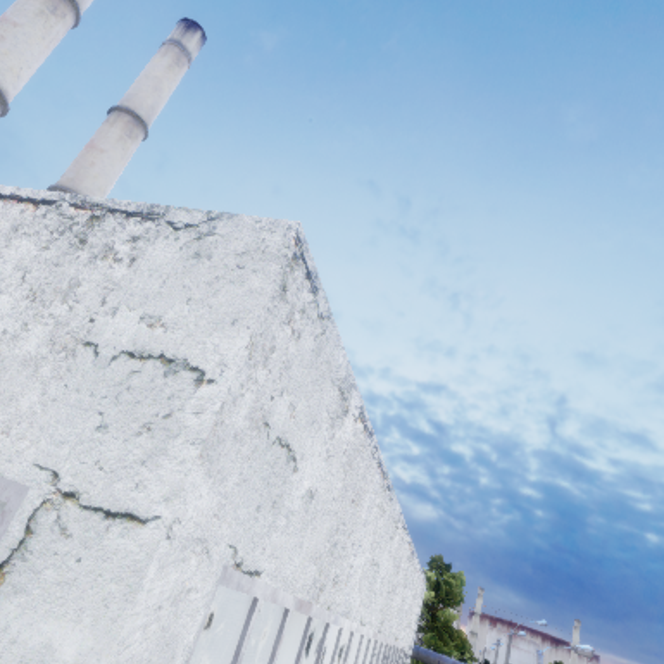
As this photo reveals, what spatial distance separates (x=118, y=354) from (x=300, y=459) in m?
2.49

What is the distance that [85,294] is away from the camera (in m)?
4.99

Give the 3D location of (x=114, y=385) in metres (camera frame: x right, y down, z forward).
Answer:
(-1.77, 0.43, 4.43)

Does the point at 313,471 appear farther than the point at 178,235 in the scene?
Yes

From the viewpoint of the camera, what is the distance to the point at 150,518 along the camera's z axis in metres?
3.83

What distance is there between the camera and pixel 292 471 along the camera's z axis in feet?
19.7

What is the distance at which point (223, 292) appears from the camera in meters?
4.70

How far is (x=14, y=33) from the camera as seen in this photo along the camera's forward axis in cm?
2182

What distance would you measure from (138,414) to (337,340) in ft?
9.57

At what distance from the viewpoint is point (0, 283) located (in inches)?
207

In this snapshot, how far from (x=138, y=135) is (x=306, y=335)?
93.4 feet

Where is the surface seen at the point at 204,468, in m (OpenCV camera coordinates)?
(-0.96, 1.00, 4.12)

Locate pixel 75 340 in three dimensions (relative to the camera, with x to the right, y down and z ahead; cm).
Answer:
(-226, 7, 474)

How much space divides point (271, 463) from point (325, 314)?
1.69m

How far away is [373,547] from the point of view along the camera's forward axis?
457 inches

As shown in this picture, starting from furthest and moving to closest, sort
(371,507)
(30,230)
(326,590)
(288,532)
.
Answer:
(371,507), (326,590), (288,532), (30,230)

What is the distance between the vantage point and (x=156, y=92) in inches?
1201

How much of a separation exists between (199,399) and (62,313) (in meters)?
1.74

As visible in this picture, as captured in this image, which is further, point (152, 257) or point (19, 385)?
point (152, 257)

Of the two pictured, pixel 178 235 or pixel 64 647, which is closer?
pixel 64 647

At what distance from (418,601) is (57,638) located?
2361cm

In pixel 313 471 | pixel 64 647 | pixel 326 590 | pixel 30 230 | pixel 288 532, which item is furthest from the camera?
pixel 326 590

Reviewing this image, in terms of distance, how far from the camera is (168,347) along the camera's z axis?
4.52 m
